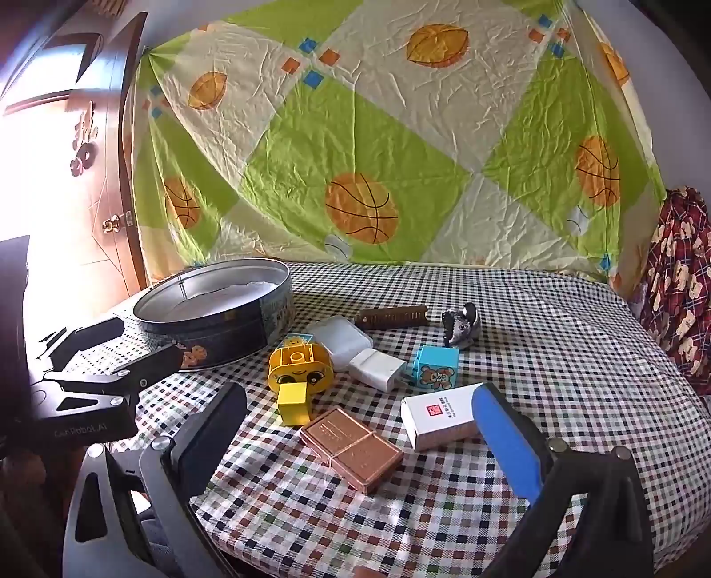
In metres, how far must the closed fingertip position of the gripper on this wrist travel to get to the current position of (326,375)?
0.13

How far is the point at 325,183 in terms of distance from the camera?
0.54 m

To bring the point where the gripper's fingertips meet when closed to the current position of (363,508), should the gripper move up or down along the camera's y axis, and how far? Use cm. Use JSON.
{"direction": "down", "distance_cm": 10.1}

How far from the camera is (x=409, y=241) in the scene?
0.57 metres

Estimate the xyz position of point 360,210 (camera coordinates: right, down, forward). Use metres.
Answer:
(0.004, -0.203, 0.555)

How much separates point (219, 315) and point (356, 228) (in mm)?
381

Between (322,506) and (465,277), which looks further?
(465,277)

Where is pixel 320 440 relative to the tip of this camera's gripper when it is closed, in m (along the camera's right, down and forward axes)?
(-0.030, 0.065, 0.059)

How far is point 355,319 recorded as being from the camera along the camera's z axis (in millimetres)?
362

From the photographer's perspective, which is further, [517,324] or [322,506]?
[517,324]

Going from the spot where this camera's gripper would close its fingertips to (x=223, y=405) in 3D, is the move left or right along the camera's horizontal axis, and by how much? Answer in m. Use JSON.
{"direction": "left", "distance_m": 0.050}

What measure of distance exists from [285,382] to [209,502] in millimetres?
133

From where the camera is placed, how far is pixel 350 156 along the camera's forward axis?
0.50m

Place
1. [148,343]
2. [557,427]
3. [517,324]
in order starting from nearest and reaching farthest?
1. [557,427]
2. [148,343]
3. [517,324]

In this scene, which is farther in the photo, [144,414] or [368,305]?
[368,305]

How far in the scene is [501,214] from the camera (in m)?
0.49

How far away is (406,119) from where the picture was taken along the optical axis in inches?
17.43

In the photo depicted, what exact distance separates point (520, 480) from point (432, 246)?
1.797 ft

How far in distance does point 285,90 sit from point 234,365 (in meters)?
0.57

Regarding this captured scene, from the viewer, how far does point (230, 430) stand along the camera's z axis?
0.289 ft

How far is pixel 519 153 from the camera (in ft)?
1.37

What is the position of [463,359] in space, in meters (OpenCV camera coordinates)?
(0.120, 0.061, 0.293)

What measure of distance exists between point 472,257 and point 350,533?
0.56 meters

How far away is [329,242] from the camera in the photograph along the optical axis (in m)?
0.62

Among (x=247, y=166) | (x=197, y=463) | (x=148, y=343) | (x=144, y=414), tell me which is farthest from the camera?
(x=247, y=166)

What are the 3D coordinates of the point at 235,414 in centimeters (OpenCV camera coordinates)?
(-4.8, 4.2, 9.3)

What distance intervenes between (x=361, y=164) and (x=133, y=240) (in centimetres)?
81.2
